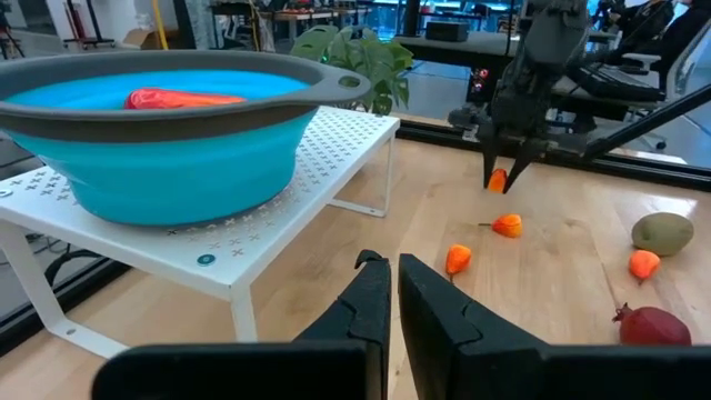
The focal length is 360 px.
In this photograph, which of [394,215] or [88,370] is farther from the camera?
[394,215]

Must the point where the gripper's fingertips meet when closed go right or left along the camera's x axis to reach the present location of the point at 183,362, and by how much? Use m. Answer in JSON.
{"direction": "left", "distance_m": 0.028}

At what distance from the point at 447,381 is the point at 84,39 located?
757.0cm

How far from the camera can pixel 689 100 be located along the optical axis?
1.897ft

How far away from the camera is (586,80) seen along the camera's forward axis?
0.98m

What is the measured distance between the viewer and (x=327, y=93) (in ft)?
0.62

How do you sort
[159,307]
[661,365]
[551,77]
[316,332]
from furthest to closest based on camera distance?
[551,77], [159,307], [316,332], [661,365]

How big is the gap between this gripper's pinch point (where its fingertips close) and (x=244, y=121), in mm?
105

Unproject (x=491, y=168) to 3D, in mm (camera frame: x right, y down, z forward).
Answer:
(188, -50, 507)

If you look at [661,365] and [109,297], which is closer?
[661,365]

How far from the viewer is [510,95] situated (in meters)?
0.46

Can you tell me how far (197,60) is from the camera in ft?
1.00

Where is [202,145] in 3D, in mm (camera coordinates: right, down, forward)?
(-73, -27, 167)

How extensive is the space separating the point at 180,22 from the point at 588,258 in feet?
19.34

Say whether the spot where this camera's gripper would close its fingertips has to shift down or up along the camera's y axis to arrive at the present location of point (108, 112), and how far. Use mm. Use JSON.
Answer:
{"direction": "up", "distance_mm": 55}

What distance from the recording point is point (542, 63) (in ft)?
1.34

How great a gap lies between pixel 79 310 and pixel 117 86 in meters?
0.21

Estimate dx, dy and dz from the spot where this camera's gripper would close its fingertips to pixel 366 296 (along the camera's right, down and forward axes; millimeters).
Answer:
(-8, 1, -33)

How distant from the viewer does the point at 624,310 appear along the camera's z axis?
334 millimetres

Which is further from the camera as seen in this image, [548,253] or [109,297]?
[548,253]

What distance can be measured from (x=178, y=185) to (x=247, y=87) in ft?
0.51

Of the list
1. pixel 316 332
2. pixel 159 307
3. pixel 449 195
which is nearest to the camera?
pixel 316 332

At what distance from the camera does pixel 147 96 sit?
0.831ft

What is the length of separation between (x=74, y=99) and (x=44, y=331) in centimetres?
20.9

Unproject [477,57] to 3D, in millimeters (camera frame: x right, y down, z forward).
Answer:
(357, -439, 1074)

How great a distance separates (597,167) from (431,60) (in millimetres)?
673

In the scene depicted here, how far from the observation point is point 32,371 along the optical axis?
0.28 m
